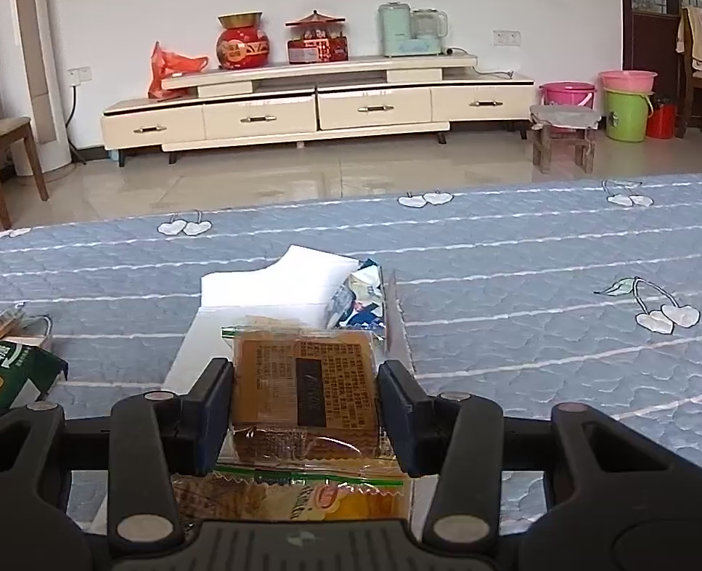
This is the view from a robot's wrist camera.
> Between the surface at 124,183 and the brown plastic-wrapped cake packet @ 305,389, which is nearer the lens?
brown plastic-wrapped cake packet @ 305,389
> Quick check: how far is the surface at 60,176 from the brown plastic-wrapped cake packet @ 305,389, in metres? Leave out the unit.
3.1
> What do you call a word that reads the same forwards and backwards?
A palindrome
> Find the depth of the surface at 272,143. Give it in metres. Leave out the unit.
2.8
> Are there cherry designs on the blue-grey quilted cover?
Yes, there are.
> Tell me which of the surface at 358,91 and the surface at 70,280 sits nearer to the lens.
surface at 70,280
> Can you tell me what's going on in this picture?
A black gripper holds a brown wrapped packet above a white box on a quilted surface, with a long cream cabinet and some colourful buckets across the room.
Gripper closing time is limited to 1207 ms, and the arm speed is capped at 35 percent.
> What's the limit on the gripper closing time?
1207 ms
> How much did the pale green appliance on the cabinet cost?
I can't tell its price from a photo.
